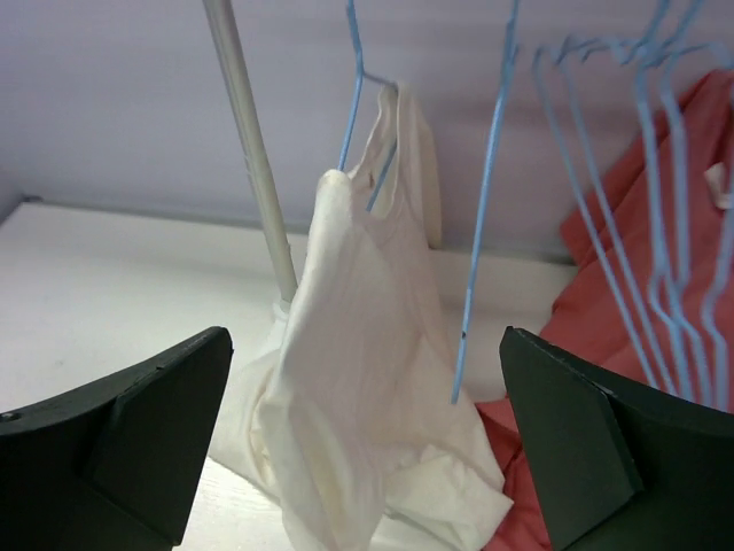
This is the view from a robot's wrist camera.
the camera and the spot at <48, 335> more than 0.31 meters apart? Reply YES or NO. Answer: YES
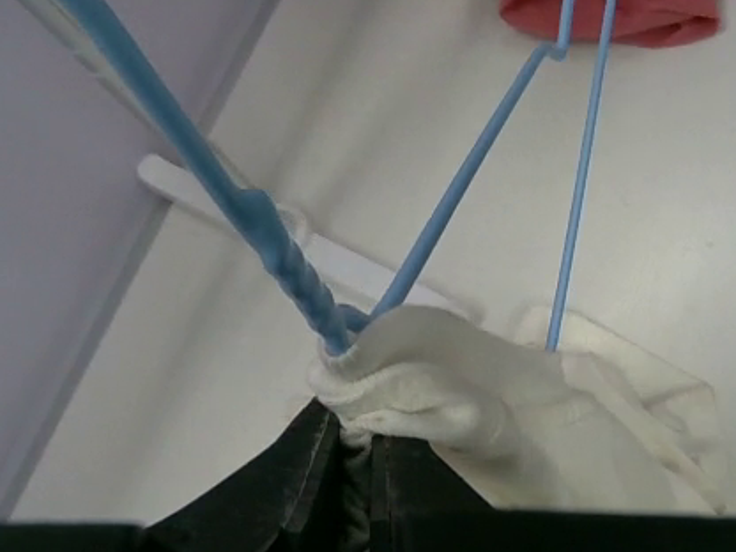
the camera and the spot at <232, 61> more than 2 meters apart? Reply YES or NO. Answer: NO
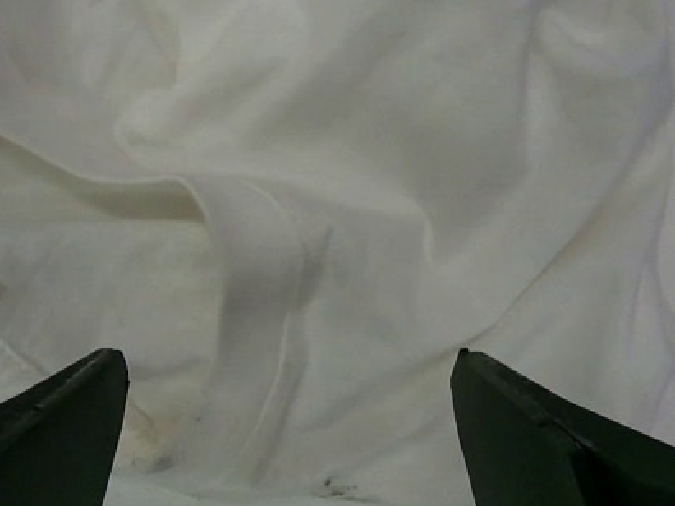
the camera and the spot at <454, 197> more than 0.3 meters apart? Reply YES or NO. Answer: NO
